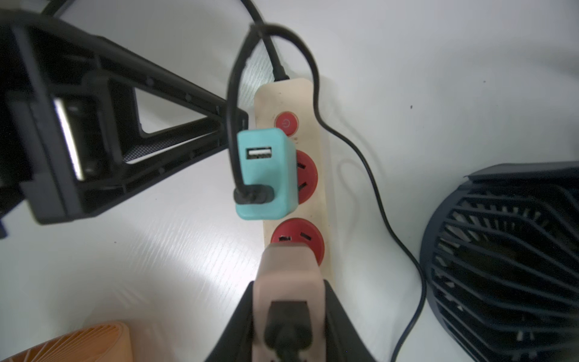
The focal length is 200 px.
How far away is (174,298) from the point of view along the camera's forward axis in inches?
7.06

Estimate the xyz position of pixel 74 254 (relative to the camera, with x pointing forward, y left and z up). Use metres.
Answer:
(0.197, 0.207, -0.070)

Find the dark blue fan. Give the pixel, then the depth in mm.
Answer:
[501, 266], 109 mm

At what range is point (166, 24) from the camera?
19.9cm

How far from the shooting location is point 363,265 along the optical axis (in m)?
0.16

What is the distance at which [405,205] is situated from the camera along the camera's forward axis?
0.16m

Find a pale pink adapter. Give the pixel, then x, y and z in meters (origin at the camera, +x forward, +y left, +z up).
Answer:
(288, 275), at (0.072, -0.001, -0.032)

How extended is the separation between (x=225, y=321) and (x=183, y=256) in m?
0.06

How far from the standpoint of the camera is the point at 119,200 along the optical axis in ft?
0.29

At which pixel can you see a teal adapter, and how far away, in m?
(266,175), 0.091 m

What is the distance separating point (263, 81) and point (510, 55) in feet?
0.65

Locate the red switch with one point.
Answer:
(286, 124)

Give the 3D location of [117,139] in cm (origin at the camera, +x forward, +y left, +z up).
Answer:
(8.3, 7.0, 1.5)

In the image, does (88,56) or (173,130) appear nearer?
(88,56)

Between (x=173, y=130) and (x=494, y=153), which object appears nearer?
(x=173, y=130)

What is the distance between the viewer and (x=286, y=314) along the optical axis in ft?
0.21

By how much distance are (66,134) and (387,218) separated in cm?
18.6

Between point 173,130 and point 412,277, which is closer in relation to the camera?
point 173,130

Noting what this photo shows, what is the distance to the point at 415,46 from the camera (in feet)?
0.55

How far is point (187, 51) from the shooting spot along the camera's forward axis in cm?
19.4

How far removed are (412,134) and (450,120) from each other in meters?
0.03
